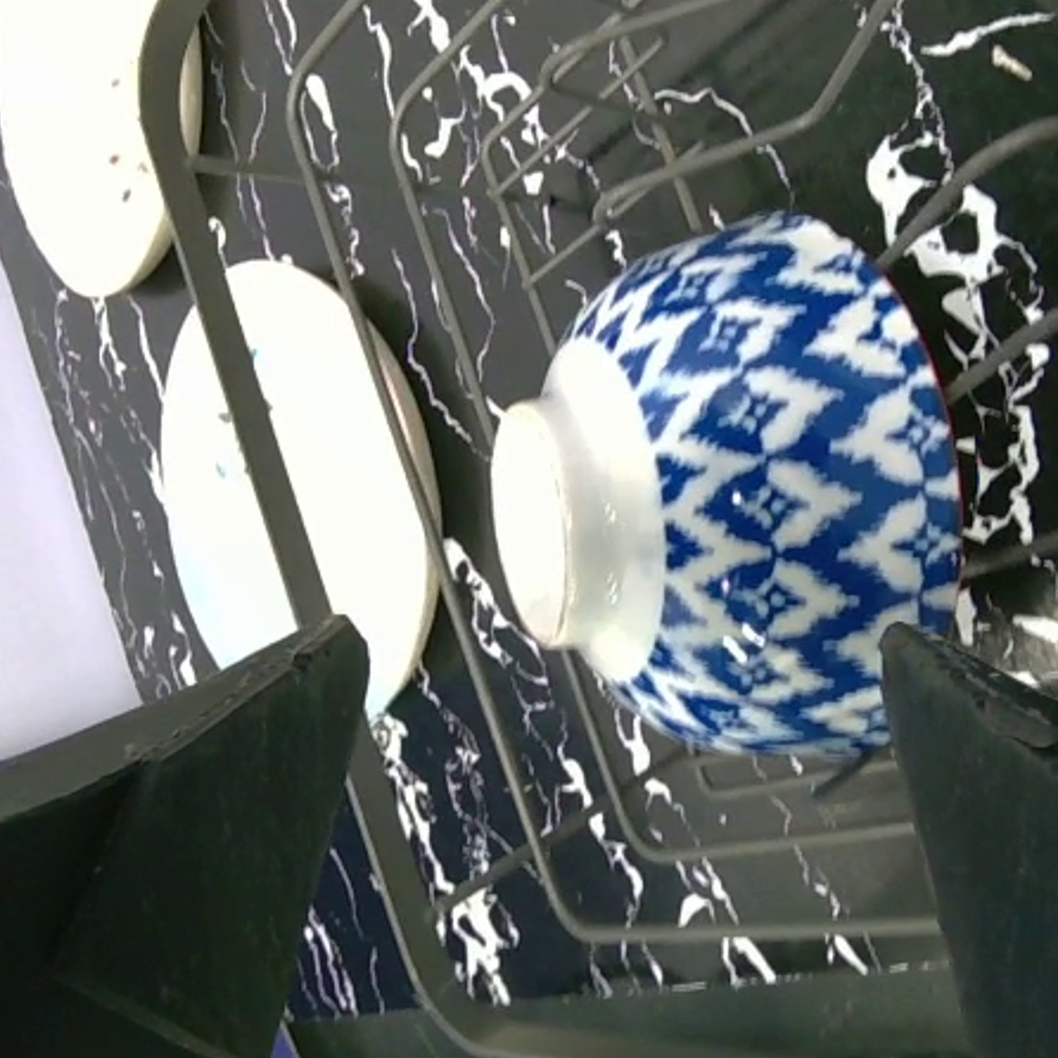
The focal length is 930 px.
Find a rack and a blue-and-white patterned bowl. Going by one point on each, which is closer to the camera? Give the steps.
Rack: pixel (615, 93), depth: about 27.8 cm
Blue-and-white patterned bowl: pixel (724, 489), depth: about 15.0 cm
Depths: 15.0 < 27.8
Closer: blue-and-white patterned bowl
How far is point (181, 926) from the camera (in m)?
0.066
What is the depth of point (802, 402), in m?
0.148
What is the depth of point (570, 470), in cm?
16.6
